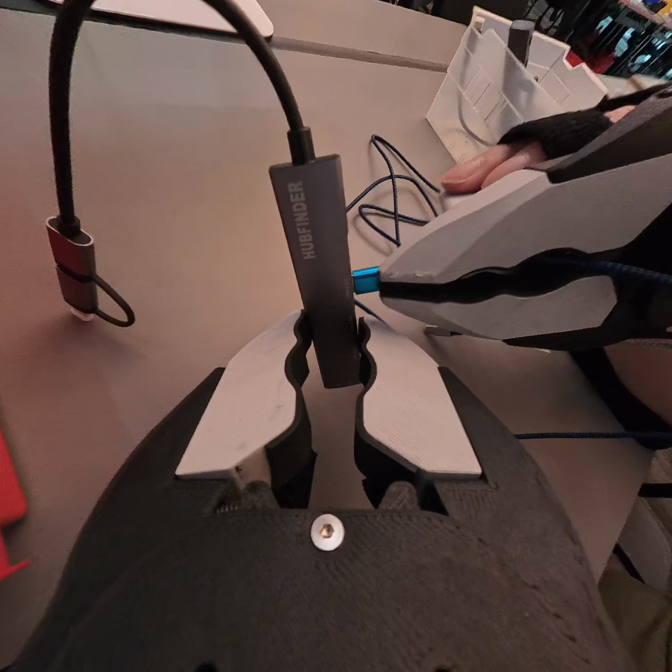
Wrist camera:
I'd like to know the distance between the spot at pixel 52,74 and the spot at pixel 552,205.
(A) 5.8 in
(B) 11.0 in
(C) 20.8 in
A
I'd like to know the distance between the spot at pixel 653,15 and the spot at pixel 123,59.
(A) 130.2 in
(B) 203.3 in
B
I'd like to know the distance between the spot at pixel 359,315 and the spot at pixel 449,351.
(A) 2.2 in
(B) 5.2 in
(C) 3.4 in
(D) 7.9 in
C
